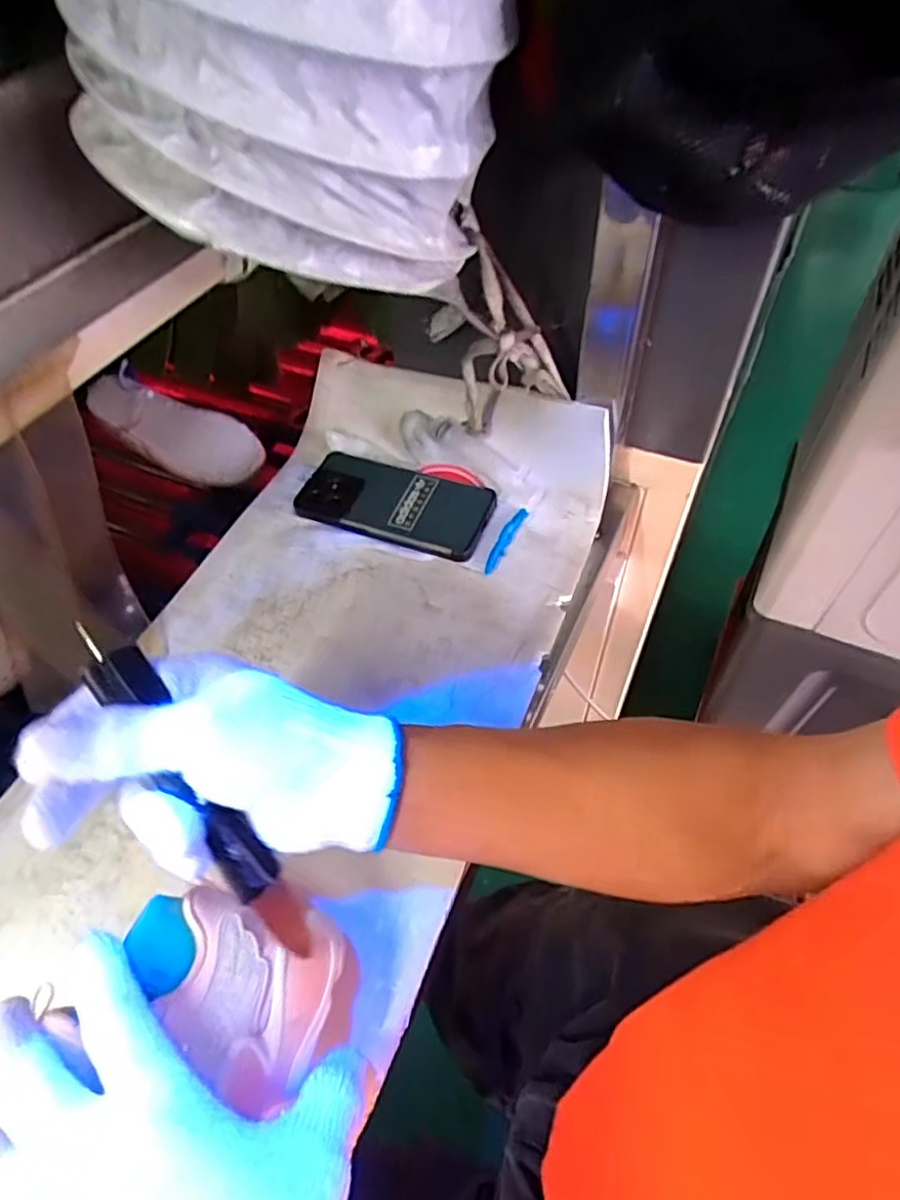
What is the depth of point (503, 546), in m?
0.55
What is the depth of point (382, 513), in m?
0.57
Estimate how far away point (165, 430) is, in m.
0.63
